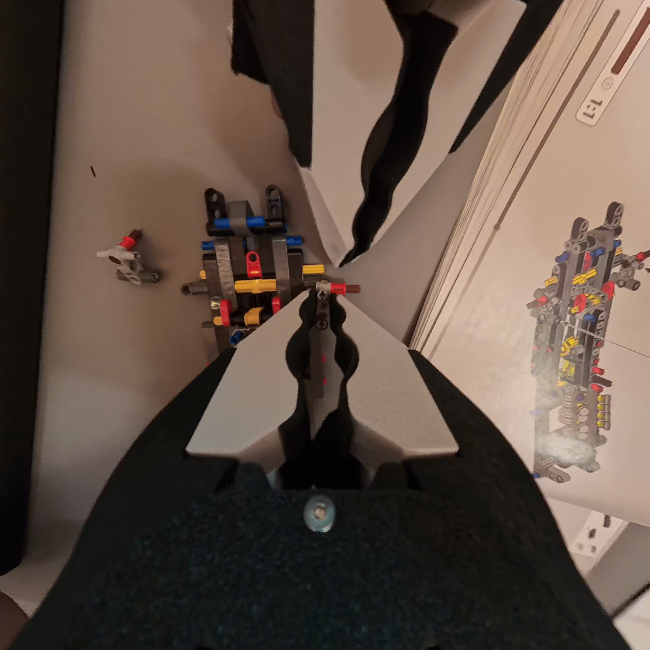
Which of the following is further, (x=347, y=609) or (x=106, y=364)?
(x=106, y=364)

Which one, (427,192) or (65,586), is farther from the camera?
(427,192)

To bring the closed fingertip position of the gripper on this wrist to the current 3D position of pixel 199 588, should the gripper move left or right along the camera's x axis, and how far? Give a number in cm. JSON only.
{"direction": "left", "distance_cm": 1.8}

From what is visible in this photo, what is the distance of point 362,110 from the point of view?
8.0 centimetres

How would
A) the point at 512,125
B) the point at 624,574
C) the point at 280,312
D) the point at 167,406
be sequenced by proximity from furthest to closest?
the point at 624,574 > the point at 512,125 > the point at 280,312 > the point at 167,406

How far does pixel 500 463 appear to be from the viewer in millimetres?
61

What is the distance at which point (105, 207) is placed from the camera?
16.1 cm

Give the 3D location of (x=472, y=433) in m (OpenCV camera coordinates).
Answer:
(0.037, 0.027, 0.068)

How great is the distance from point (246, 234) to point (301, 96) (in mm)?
79

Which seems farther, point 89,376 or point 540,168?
point 89,376

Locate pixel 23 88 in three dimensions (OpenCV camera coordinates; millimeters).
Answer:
(-147, -115, 133)

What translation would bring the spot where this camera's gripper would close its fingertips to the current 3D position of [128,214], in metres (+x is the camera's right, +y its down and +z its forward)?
(-0.115, -0.050, 0.009)

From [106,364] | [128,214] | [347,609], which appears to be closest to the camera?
[347,609]

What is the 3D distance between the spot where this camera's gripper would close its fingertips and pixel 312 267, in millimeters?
18

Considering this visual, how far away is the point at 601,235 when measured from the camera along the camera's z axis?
0.473ft

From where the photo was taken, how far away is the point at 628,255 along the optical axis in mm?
145

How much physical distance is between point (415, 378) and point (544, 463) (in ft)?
0.484

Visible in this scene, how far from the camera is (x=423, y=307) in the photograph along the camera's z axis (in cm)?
16.2

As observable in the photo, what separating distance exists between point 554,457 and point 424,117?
194 millimetres

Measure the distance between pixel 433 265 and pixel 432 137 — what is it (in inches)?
2.88

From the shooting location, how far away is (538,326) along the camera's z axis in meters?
0.156

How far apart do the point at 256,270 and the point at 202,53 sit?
109 millimetres

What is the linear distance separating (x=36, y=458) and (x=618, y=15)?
1.466 feet

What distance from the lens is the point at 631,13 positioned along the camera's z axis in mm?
120

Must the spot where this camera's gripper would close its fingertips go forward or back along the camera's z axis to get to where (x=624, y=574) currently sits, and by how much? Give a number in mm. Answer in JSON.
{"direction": "forward", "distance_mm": 60}

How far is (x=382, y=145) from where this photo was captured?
0.112 m

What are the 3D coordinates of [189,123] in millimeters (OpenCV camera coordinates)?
(-73, -107, 146)
